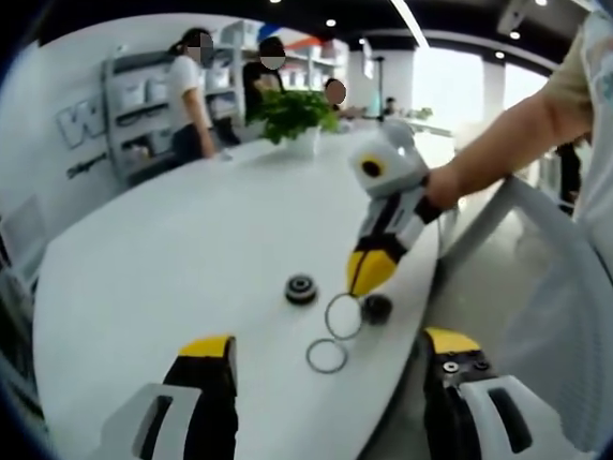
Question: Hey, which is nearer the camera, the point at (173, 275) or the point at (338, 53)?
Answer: The point at (173, 275).

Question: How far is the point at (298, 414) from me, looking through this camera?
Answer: 16.7 centimetres.

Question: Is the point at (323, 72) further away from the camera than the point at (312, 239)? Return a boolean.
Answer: True

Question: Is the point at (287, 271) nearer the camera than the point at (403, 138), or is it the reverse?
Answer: The point at (403, 138).

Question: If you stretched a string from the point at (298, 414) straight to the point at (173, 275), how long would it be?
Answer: 30.7 centimetres.

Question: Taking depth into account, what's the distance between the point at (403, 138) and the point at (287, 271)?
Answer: 24.7 centimetres.

